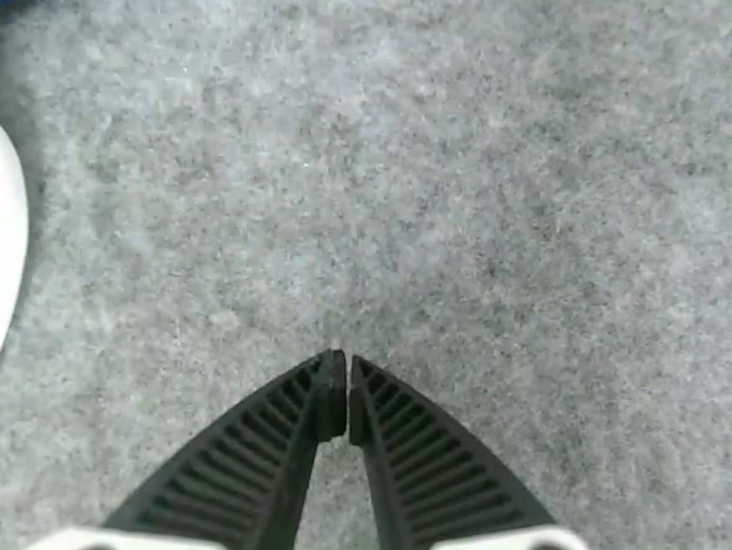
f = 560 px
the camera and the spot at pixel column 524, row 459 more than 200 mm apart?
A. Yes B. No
B
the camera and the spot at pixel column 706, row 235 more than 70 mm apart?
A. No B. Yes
B
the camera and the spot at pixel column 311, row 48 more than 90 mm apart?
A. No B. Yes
B
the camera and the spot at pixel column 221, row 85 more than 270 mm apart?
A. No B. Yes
A
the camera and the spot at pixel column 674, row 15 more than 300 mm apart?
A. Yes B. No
B
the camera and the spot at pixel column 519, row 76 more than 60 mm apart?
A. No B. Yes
B
